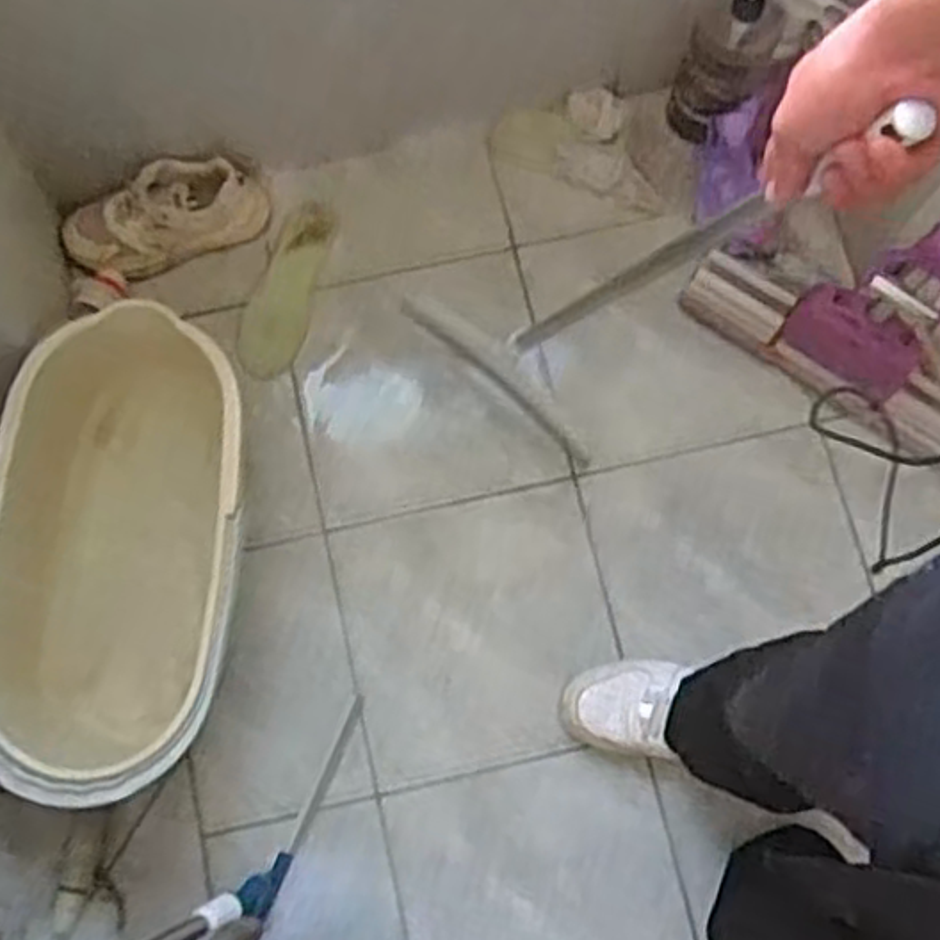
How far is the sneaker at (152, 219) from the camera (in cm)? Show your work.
Edge pixels: (64, 252), (263, 178)
Real span parallel to the image plane ≈ 25.5 cm
Apparent span = √((263 - 64)² + (252 - 178)²) = 212 px
Focal length ≈ 1110 px
Depth = focal length × real span / apparent span = 1110 × 25.5 / 212 = 133.5 cm
